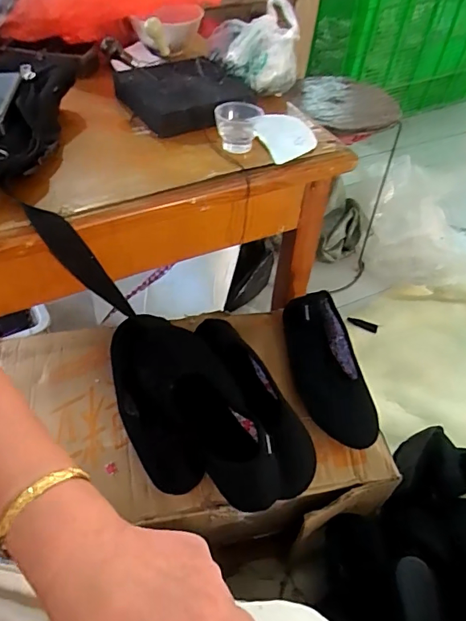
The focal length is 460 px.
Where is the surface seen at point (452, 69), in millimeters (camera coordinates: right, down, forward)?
(873, -959, 1818)

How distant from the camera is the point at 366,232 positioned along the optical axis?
3.963 ft

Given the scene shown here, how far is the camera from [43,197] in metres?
0.481

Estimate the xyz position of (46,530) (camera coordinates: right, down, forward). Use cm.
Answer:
(-10.1, 11.9, 24.8)

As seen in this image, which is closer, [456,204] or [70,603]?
[70,603]

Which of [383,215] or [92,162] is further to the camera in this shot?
[383,215]

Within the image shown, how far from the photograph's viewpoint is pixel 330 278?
4.202ft

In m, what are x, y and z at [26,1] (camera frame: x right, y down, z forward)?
(-0.321, -0.481, 0.711)

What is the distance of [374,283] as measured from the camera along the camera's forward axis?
125.7cm

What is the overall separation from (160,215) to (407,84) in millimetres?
1623

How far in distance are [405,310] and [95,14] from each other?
0.914 m

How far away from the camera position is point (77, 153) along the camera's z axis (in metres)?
0.555

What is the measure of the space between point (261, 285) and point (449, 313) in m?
0.476

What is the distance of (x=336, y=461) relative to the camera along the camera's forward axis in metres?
0.601

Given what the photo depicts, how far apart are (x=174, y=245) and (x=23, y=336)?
338 millimetres

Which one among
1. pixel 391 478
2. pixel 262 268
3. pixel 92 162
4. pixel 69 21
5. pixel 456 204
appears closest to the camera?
pixel 92 162

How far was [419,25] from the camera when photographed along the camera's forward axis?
1634 millimetres

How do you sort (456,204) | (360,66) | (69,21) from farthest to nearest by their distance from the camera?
(360,66) → (456,204) → (69,21)

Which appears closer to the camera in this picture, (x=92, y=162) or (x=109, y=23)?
(x=92, y=162)

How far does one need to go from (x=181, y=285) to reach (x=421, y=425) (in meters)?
0.593

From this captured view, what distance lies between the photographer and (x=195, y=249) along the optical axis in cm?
59.5

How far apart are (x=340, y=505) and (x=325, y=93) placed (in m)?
0.847

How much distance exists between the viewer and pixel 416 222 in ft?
3.877
